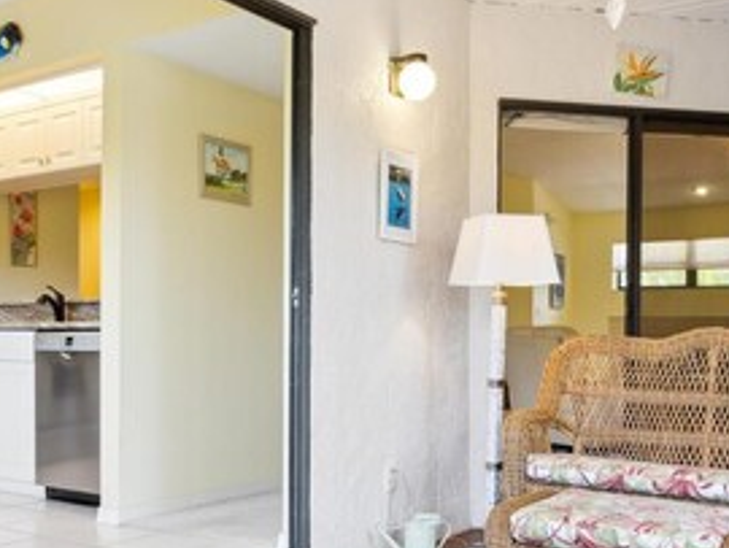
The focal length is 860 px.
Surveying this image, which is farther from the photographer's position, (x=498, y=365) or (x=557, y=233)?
(x=557, y=233)

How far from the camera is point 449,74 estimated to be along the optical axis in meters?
4.48

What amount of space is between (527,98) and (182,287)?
2121 mm

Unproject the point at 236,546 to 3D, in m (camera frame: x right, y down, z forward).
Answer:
(-0.56, 1.19, 3.63)

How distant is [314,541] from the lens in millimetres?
3382

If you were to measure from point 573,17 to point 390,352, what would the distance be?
221cm

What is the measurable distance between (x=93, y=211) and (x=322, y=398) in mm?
3325

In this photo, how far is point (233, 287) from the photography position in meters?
4.96

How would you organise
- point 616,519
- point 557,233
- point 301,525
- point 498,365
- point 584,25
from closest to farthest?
1. point 616,519
2. point 301,525
3. point 498,365
4. point 584,25
5. point 557,233

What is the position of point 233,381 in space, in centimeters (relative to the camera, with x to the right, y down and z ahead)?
(-76, 63, 492)

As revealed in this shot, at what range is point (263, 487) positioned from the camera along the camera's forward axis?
506 centimetres

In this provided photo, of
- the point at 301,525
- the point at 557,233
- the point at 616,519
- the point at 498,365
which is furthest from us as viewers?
the point at 557,233

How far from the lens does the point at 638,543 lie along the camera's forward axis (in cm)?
251

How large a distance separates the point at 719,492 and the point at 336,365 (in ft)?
5.06

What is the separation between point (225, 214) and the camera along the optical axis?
195 inches

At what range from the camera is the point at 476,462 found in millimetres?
4513

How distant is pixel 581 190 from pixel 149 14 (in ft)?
17.7

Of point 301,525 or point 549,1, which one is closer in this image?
point 301,525

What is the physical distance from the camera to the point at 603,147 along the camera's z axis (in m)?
6.72

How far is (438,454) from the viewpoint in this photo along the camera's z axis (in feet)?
14.0

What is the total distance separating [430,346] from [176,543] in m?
1.52

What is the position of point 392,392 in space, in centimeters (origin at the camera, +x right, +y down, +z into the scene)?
(13, 55, 392)

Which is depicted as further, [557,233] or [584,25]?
[557,233]
